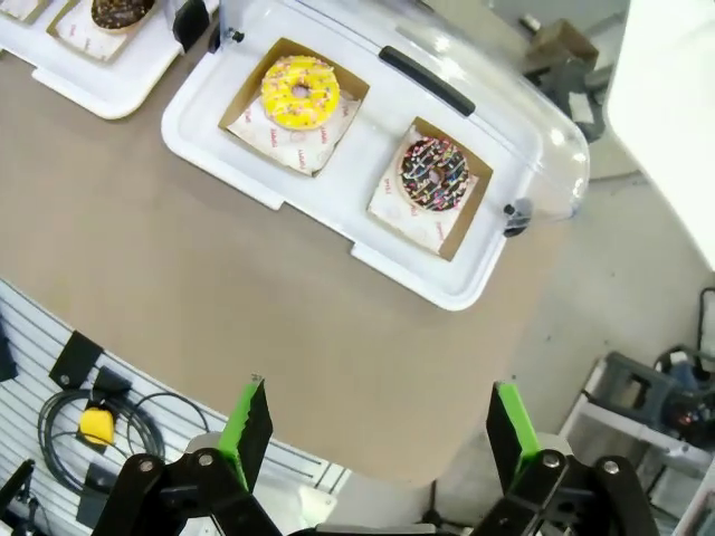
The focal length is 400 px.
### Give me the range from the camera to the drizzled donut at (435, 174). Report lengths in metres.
about 0.493 metres

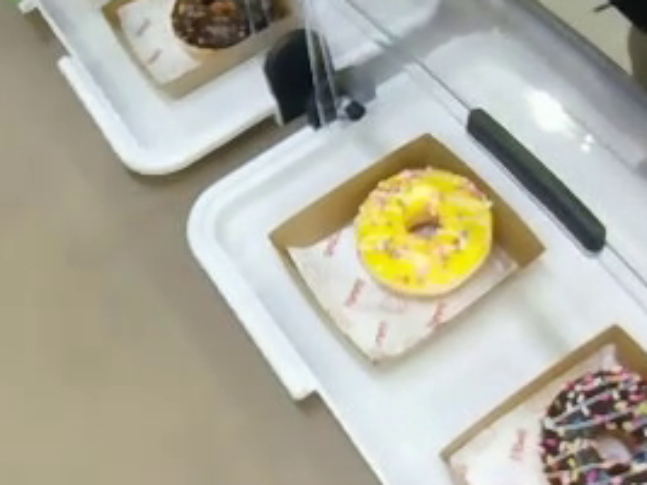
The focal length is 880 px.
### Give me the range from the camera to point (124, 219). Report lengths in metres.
about 0.680 metres

